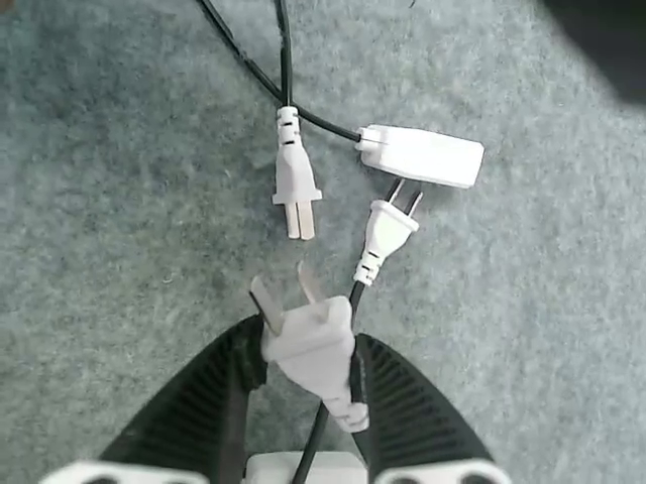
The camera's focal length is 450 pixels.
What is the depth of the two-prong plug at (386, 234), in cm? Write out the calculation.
Actual size ~ 1.9 cm
Edge pixels: (368, 219), (401, 246)
Size in the image = sqrt((401 - 368)**2 + (246 - 219)**2) = 43 px
Depth = focal length * actual size / size in the image = 450 * 1.9 / 43 = 19.9 cm
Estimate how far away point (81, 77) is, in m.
0.150
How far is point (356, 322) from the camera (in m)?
0.211
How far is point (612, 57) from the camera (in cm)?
27.9
